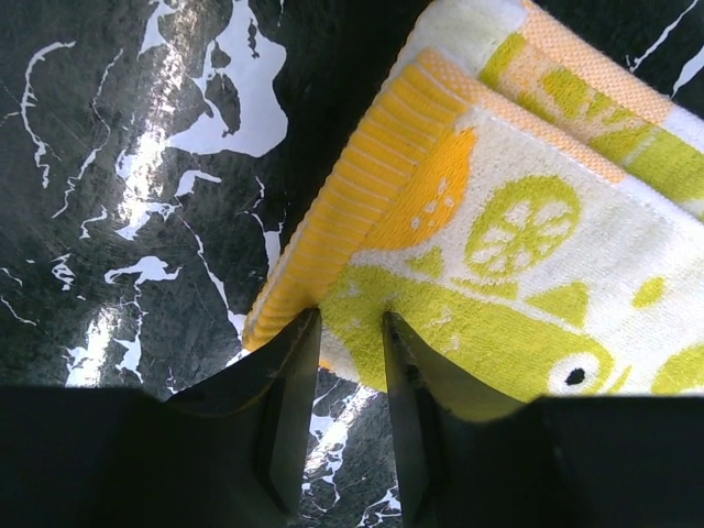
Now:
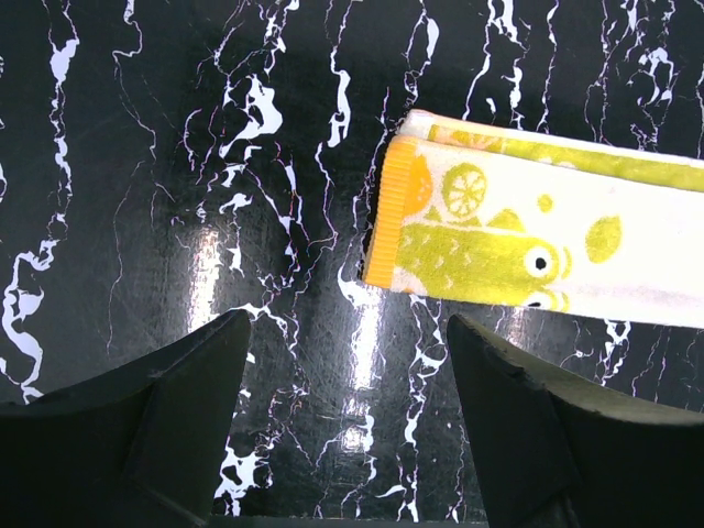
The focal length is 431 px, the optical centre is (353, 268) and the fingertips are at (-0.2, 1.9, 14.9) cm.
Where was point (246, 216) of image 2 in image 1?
[163, 297]
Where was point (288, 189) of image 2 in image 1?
[261, 273]
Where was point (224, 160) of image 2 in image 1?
[128, 185]
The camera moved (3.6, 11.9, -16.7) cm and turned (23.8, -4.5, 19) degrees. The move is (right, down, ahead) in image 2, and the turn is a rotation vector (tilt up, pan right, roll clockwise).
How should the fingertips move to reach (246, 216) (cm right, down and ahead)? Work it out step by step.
In image 1: (163, 297)
Lens distortion: small
With the camera's turn undone = (163, 297) rotated by (-23.8, 4.5, -19) degrees = (230, 553)
Shift in y = 553 - 216 = 337 px
Pixels from centre = 553 - 268 = 285 px
Depth = (focal length · move down - pixels from centre · move ahead) / shift = (431 · 11.9 - 285 · (-16.7)) / 337 = (5128.9 - (-4759.5)) / 337 = 9888.4 / 337 = 29.3 cm
Right of the camera = (x - centre x) · depth / focal length = (246 - 353) · 29.3 / 431 = -7.3 cm
Down from the camera = (y - centre y) · depth / focal length = (216 - 268) · 29.3 / 431 = -3.5 cm
Offset = (right, down, depth) - fingertips = (-7.3, -3.5, 29.3) - (-0.2, 1.9, 14.9) = (-7.1, -5.4, 14.4) cm
Between the fingers? no
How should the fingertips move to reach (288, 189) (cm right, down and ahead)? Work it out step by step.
In image 1: (261, 273)
Lens distortion: small
With the camera's turn undone = (261, 273) rotated by (-23.8, 4.5, -19) degrees = (327, 488)
Shift in y = 488 - 189 = 299 px
Pixels from centre = 488 - 268 = 220 px
Depth = (focal length · move down - pixels from centre · move ahead) / shift = (431 · 11.9 - 220 · (-16.7)) / 299 = (5128.9 - (-3674)) / 299 = 8802.9 / 299 = 29.4 cm
Right of the camera = (x - centre x) · depth / focal length = (288 - 353) · 29.4 / 431 = -4.4 cm
Down from the camera = (y - centre y) · depth / focal length = (189 - 268) · 29.4 / 431 = -5.4 cm
Offset = (right, down, depth) - fingertips = (-4.4, -5.4, 29.4) - (-0.2, 1.9, 14.9) = (-4.2, -7.3, 14.5) cm
Between the fingers? no
